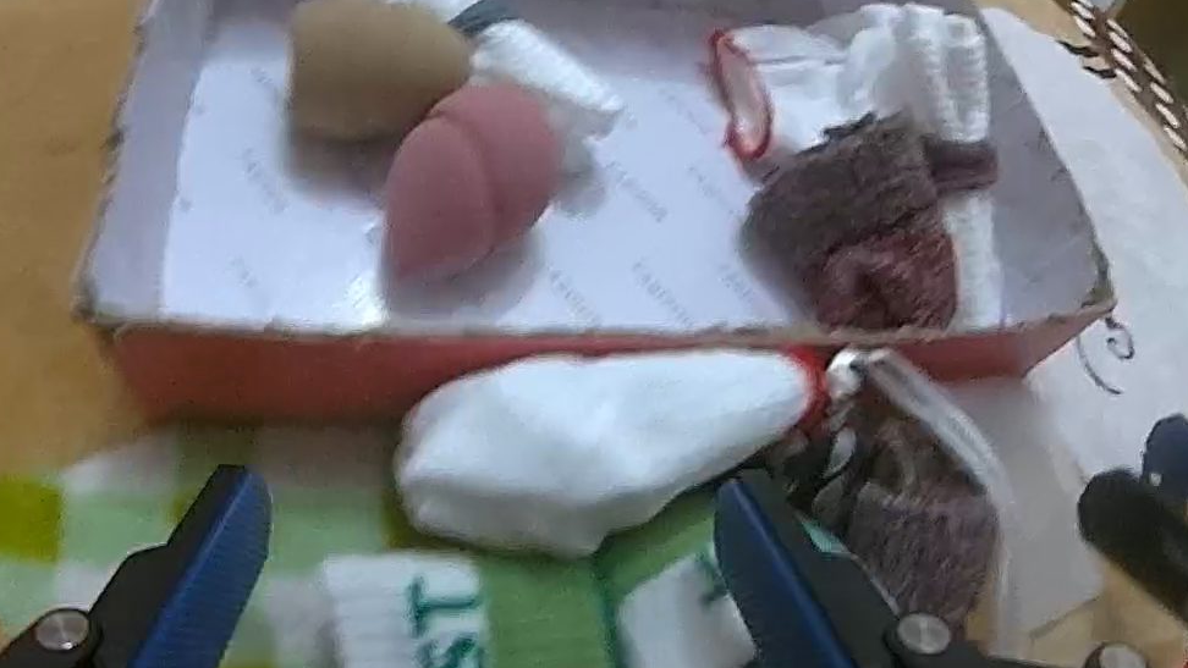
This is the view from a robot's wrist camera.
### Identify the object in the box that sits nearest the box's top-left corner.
It is a tan makeup sponge with a rounded shape.

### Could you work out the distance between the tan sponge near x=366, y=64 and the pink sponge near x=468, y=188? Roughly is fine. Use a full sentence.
The straight-line distance between the tan sponge near x=366, y=64 and the pink sponge near x=468, y=188 is 4 cm.

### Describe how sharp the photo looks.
Blurry and a bit grainy.

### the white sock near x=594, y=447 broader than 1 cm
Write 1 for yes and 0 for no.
1

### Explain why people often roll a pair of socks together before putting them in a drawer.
Rolling them together keeps the matching pair from getting separated.

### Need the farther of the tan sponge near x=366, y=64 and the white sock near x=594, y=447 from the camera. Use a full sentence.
In this photo, of the tan sponge near x=366, y=64 and the white sock near x=594, y=447, the more distant one is the tan sponge.

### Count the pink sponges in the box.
There is one pink sponge.

